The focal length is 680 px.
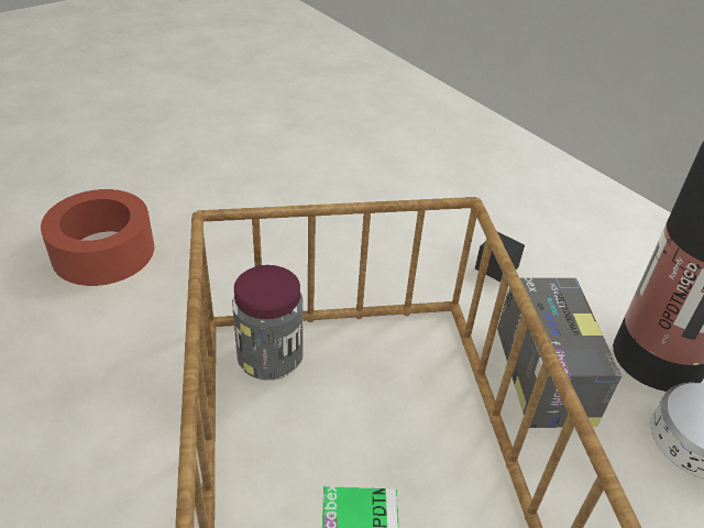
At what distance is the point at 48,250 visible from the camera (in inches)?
28.40

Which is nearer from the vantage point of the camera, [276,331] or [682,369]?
[276,331]

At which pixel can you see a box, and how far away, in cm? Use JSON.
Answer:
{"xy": [570, 344], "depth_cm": 60.2}

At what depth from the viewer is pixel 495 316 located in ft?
1.964

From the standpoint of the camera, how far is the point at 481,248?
760mm

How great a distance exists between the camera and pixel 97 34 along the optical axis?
1.228 meters

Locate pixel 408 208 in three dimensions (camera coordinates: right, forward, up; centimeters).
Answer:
(5.2, 62.4, 5.1)

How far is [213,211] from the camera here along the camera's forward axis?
1.967ft

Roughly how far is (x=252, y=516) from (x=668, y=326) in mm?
399

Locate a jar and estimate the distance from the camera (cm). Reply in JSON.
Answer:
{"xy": [268, 321], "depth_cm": 59.2}

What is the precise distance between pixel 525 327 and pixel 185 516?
11.58 inches

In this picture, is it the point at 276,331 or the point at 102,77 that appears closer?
the point at 276,331

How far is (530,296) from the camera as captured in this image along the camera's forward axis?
64.6cm

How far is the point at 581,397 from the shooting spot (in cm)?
59.5

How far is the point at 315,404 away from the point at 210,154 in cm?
45.2

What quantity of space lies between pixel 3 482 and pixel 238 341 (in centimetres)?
22.5

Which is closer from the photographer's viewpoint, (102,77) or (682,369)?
(682,369)

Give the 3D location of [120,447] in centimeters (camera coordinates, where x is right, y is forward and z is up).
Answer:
(-20.1, 58.3, -15.9)

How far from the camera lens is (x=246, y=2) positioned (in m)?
1.376
